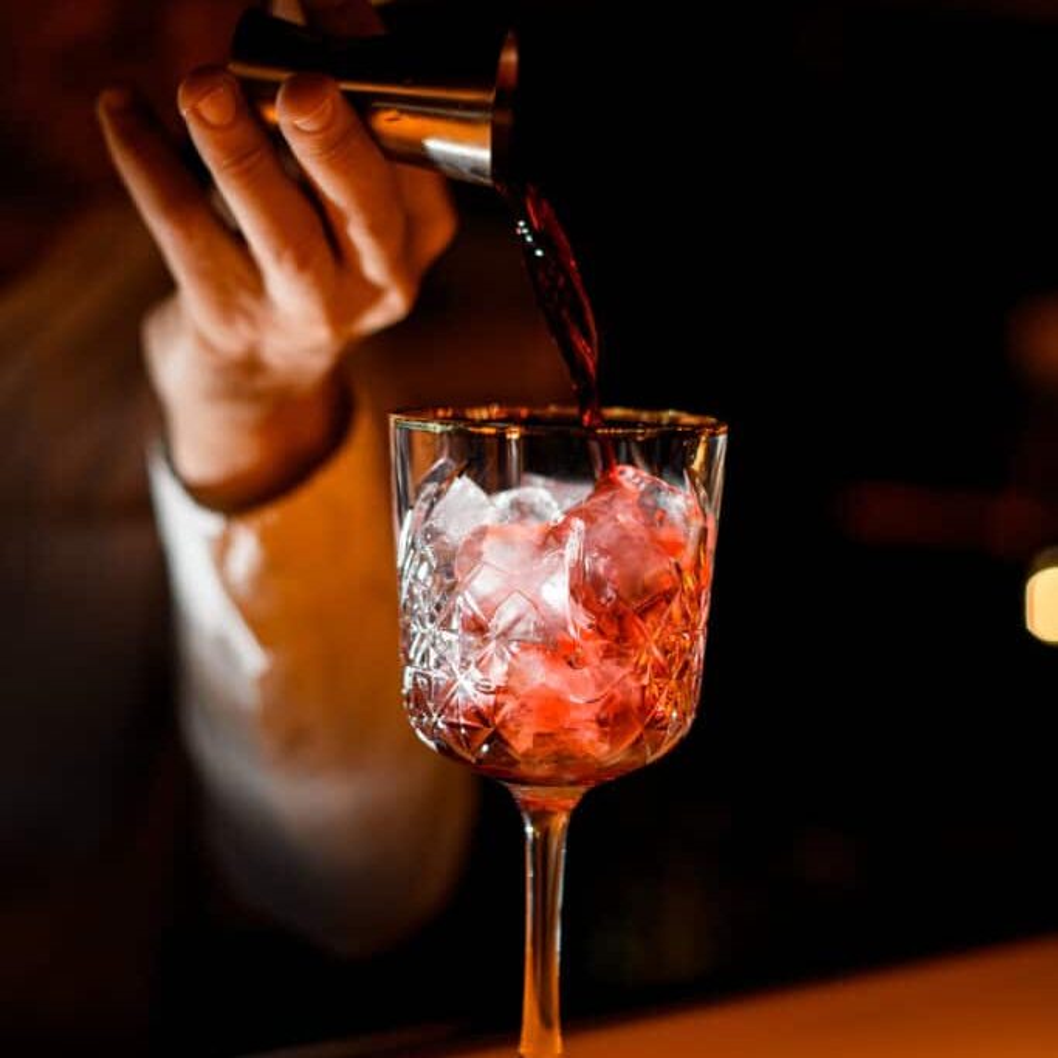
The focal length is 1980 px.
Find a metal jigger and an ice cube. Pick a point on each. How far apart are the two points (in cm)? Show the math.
Metal jigger: at (398, 87), depth ~ 53.2 cm
Ice cube: at (635, 542), depth ~ 50.8 cm
Difference in the image plane ~ 13.7 cm
Depth difference = 53.2 - 50.8 = 2.4 cm
Total distance = sqrt(difference in the image plane**2 + depth difference**2) = sqrt(13.7**2 + 2.4**2) = 13.9 cm
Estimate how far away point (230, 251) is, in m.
0.609
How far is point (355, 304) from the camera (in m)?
0.633
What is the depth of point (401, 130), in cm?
54.2
